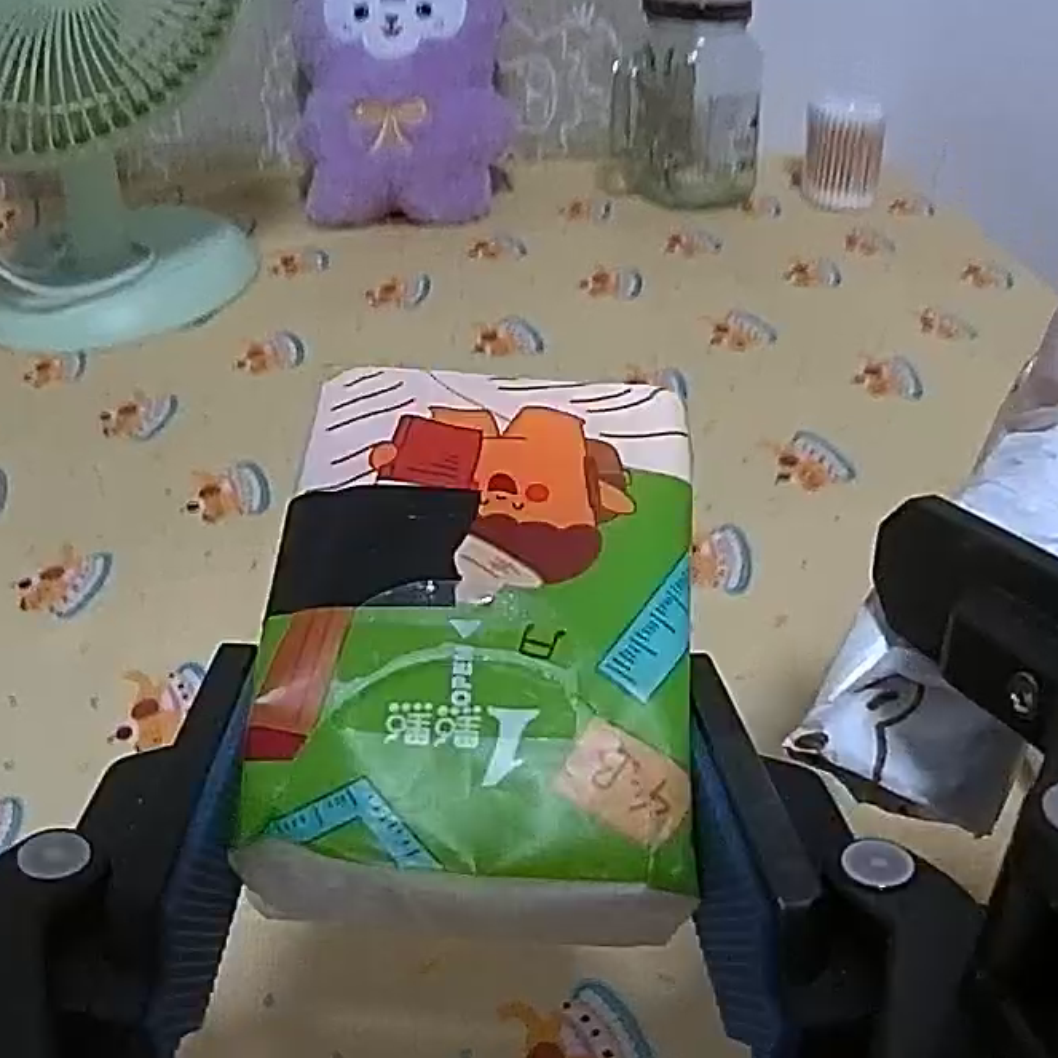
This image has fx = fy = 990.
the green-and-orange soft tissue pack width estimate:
4.9 centimetres
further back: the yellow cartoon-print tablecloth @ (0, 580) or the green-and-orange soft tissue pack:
the yellow cartoon-print tablecloth
